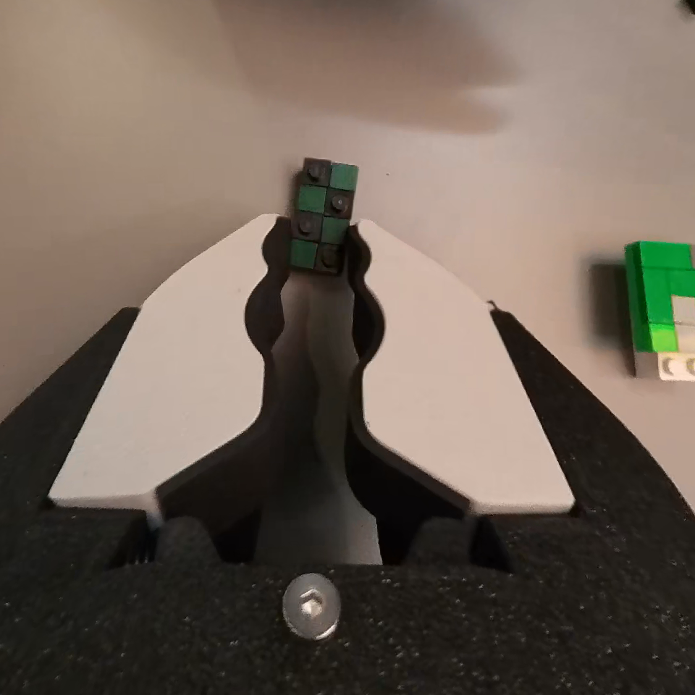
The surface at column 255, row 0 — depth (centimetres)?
14.0 cm
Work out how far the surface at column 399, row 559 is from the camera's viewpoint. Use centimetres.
15.0 cm
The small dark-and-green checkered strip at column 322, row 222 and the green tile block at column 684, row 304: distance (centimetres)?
10.7 cm
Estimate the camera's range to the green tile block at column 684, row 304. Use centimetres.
15.0 cm
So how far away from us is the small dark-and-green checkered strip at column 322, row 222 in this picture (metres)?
0.137 m
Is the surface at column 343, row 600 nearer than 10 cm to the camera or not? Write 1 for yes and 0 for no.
1
